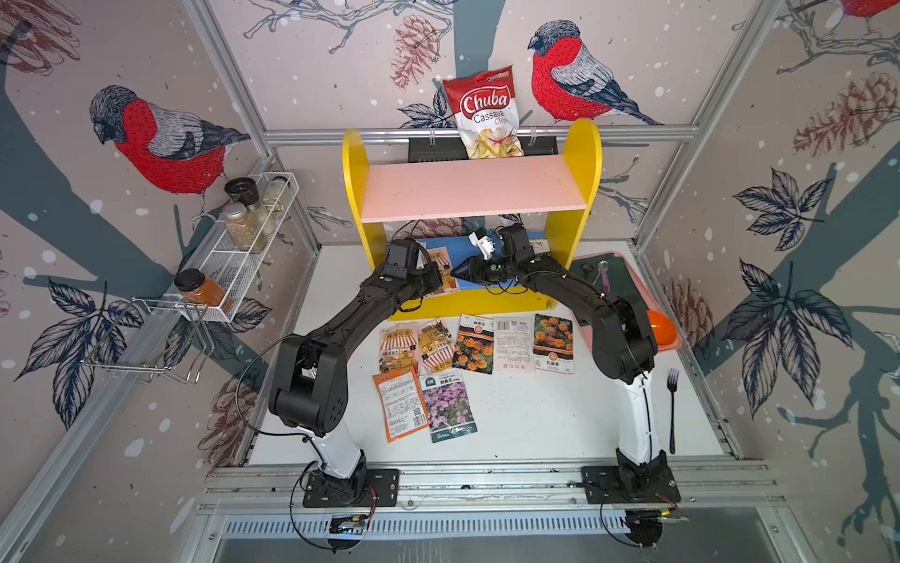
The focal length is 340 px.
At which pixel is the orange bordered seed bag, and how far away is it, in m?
(404, 411), 0.852 m
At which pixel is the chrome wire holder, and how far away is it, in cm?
(168, 340), 67.4 cm
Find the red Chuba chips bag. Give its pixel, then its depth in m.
(484, 104), 0.834 m
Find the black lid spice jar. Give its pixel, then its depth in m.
(242, 191), 0.739 m
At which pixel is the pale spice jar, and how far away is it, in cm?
(275, 193), 87.2 cm
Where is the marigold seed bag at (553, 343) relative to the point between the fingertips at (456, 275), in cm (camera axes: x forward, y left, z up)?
4.5, -27.8, -19.5
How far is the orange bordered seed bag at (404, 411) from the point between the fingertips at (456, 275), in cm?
37.1
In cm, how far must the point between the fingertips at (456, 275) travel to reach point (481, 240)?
12.0
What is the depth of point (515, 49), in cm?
83.0
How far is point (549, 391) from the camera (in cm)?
89.3
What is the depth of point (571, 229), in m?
0.799
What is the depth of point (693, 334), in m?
1.003
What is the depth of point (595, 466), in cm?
76.5
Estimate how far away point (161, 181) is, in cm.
66.3
